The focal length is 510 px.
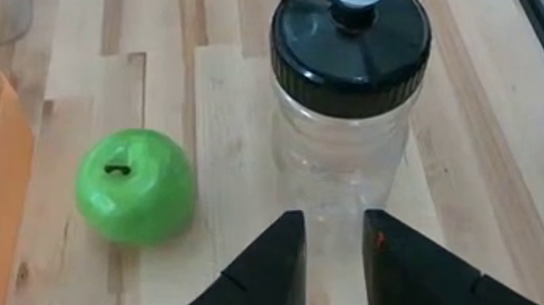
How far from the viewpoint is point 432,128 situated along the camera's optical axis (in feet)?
1.377

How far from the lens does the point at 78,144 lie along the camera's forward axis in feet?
1.396

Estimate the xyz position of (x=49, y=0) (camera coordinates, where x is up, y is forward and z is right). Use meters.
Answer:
(0.151, 0.510, -0.220)

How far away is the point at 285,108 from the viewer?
0.228m

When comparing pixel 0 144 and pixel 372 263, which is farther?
pixel 0 144

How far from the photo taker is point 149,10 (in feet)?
1.635

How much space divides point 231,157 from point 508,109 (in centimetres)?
23.6

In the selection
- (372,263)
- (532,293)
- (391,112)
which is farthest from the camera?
(532,293)

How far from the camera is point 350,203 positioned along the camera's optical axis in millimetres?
290

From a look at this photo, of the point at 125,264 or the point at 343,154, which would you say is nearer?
the point at 343,154

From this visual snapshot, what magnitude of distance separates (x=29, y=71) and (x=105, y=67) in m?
0.069

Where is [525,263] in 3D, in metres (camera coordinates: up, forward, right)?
(-0.079, 0.361, 0.181)

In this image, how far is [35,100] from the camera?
0.450 m

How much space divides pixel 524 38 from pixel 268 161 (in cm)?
26.8

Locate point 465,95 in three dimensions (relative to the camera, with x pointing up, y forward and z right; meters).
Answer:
(0.049, 0.435, 0.167)

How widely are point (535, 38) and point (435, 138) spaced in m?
0.153

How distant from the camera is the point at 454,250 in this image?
36.8cm

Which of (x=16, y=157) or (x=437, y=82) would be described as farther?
(x=437, y=82)

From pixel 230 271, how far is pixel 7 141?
1.143 feet

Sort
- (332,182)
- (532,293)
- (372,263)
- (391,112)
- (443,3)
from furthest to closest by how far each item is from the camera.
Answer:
(443,3) > (532,293) > (332,182) > (391,112) > (372,263)

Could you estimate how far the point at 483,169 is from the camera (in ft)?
1.307

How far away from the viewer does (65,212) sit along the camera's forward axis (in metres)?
0.396
